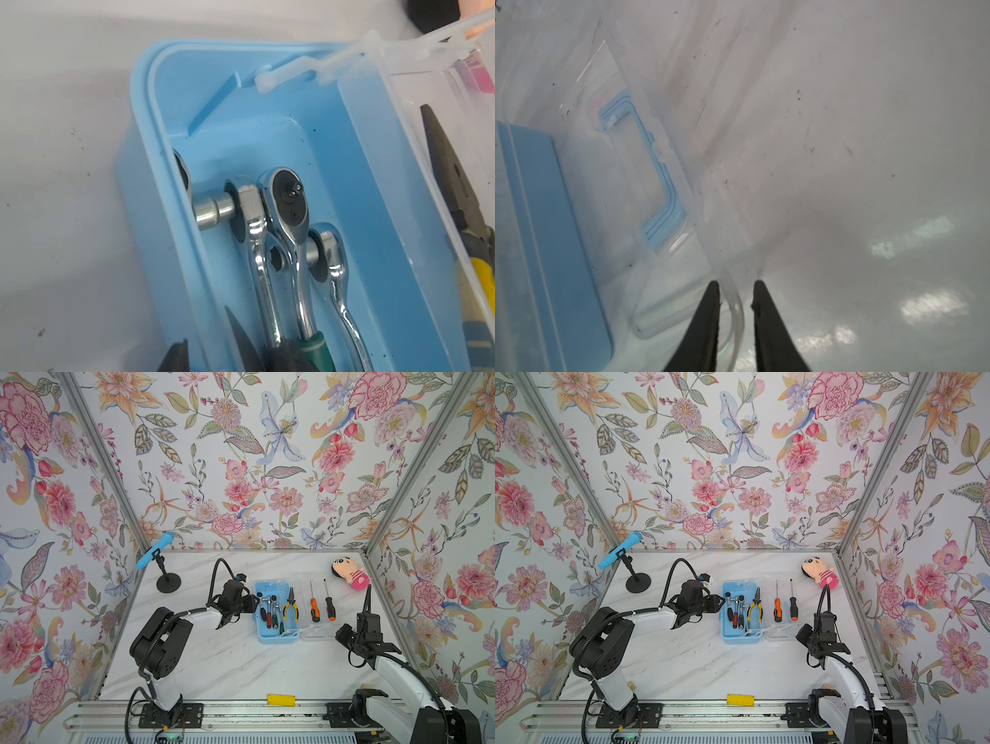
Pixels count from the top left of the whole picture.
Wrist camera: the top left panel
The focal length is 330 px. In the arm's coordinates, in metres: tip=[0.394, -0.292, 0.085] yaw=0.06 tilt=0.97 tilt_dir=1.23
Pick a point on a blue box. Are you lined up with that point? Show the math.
Blue box: at (156, 171)
Where the gripper would land if lowered vertically: (226, 363)
Gap right in the image ≈ -0.026 m
Gap up in the image ≈ 0.052 m
Image right, in the arm's axes = (cos(yaw), sin(yaw)) = (cos(0.06), sin(0.06)) = (0.998, 0.060)
Image up, in the arm's axes = (-sin(yaw), cos(yaw)) = (-0.060, 0.998)
Move = gap right · image right + gap up · image up = -0.026 · (0.998, 0.060) + 0.052 · (-0.060, 0.998) = (-0.029, 0.050) m
Goal = tip + move = (0.394, -0.292) + (-0.029, 0.050) = (0.365, -0.242) m
Distance to move = √((-0.029)² + 0.050²) = 0.058 m
Lined up (within 0.02 m)? 0.058 ≥ 0.02, so no
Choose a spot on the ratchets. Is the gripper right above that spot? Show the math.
Ratchets: at (295, 244)
Where the gripper would land if lowered vertically: (226, 363)
Gap right in the image ≈ 0.065 m
Gap up in the image ≈ 0.046 m
Image right, in the arm's axes = (cos(yaw), sin(yaw)) = (cos(0.06), sin(0.06)) = (0.998, 0.060)
Image up, in the arm's axes = (-sin(yaw), cos(yaw)) = (-0.060, 0.998)
Move = gap right · image right + gap up · image up = 0.065 · (0.998, 0.060) + 0.046 · (-0.060, 0.998) = (0.062, 0.050) m
Goal = tip + move = (0.394, -0.292) + (0.062, 0.050) = (0.456, -0.242) m
Distance to move = √(0.062² + 0.050²) = 0.080 m
Lined up (within 0.02 m)? 0.080 ≥ 0.02, so no
